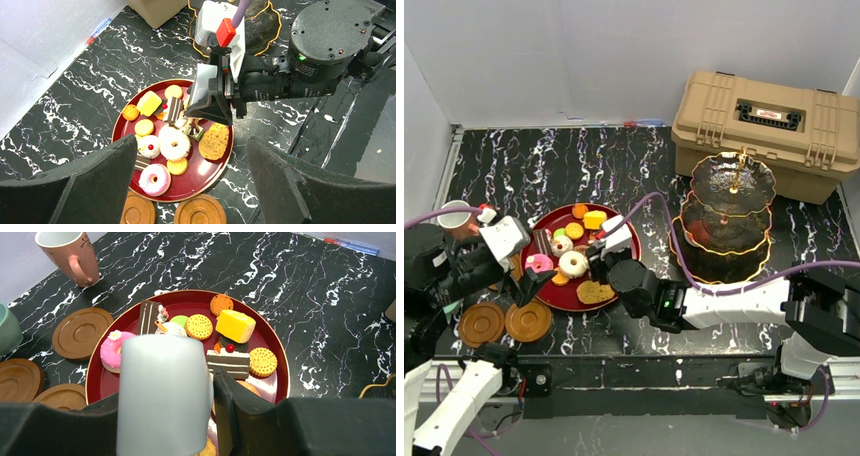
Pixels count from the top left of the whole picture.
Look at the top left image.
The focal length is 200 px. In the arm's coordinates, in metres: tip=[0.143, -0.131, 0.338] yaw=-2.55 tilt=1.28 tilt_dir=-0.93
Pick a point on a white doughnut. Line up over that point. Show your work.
White doughnut: at (174, 144)
Going straight down, the gripper lands at: (216, 177)
Error right in the picture ≈ -0.095 m
Error up in the picture ≈ 0.076 m
Picture right, in the arm's axes = (cos(yaw), sin(yaw)) = (cos(-2.55), sin(-2.55)) = (-0.830, -0.558)
Picture up, in the arm's axes = (-sin(yaw), cos(yaw)) = (0.558, -0.830)
Move = error right · picture right + error up · picture up = -0.095 · (-0.830, -0.558) + 0.076 · (0.558, -0.830) = (0.121, -0.010) m
Target = tip + move = (0.143, -0.131) + (0.121, -0.010) = (0.264, -0.141) m
Distance to move = √(0.121² + (-0.010)²) = 0.121 m
Lined up already (within 0.02 m)? 0.121 ≥ 0.02, so no
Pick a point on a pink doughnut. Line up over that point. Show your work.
Pink doughnut: at (154, 178)
Going straight down, the gripper lands at: (216, 177)
Error right in the picture ≈ -0.142 m
Error up in the picture ≈ 0.002 m
Picture right, in the arm's axes = (cos(yaw), sin(yaw)) = (cos(-2.55), sin(-2.55)) = (-0.830, -0.558)
Picture up, in the arm's axes = (-sin(yaw), cos(yaw)) = (0.558, -0.830)
Move = error right · picture right + error up · picture up = -0.142 · (-0.830, -0.558) + 0.002 · (0.558, -0.830) = (0.119, 0.078) m
Target = tip + move = (0.143, -0.131) + (0.119, 0.078) = (0.262, -0.053) m
Distance to move = √(0.119² + 0.078²) = 0.142 m
Lined up already (within 0.02 m)? 0.142 ≥ 0.02, so no
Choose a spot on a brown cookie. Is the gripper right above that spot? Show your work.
Brown cookie: at (213, 141)
Going straight down, the gripper lands at: (216, 177)
Error right in the picture ≈ -0.003 m
Error up in the picture ≈ 0.078 m
Picture right, in the arm's axes = (cos(yaw), sin(yaw)) = (cos(-2.55), sin(-2.55)) = (-0.830, -0.558)
Picture up, in the arm's axes = (-sin(yaw), cos(yaw)) = (0.558, -0.830)
Move = error right · picture right + error up · picture up = -0.003 · (-0.830, -0.558) + 0.078 · (0.558, -0.830) = (0.046, -0.063) m
Target = tip + move = (0.143, -0.131) + (0.046, -0.063) = (0.189, -0.194) m
Distance to move = √(0.046² + (-0.063)²) = 0.078 m
Lined up (within 0.02 m)? 0.078 ≥ 0.02, so no
